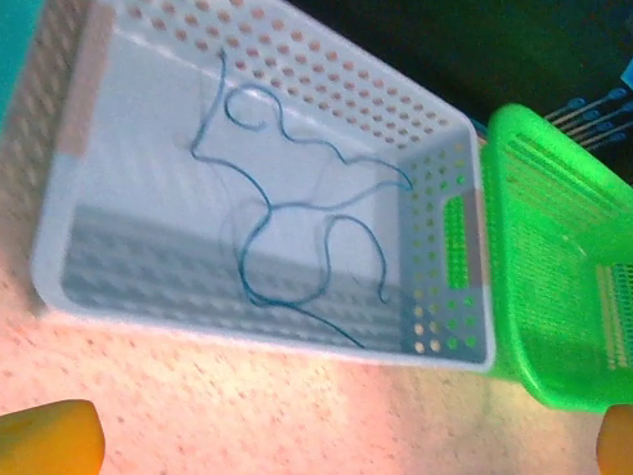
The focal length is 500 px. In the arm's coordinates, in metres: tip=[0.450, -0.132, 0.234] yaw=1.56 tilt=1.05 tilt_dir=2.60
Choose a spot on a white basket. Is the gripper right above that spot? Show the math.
White basket: at (187, 292)
Going straight down, the gripper lands at: (59, 434)
Gap right in the image ≈ 0.054 m
Gap up in the image ≈ 0.083 m
Image right, in the arm's axes = (cos(yaw), sin(yaw)) = (cos(1.56), sin(1.56)) = (0.011, 1.000)
Image up, in the arm's axes = (-sin(yaw), cos(yaw)) = (-1.000, 0.011)
Move = gap right · image right + gap up · image up = 0.054 · (0.011, 1.000) + 0.083 · (-1.000, 0.011) = (-0.082, 0.055) m
Target = tip + move = (0.450, -0.132) + (-0.082, 0.055) = (0.368, -0.077) m
Distance to move = √((-0.082)² + 0.055²) = 0.099 m
Lined up (within 0.02 m)? 0.099 ≥ 0.02, so no
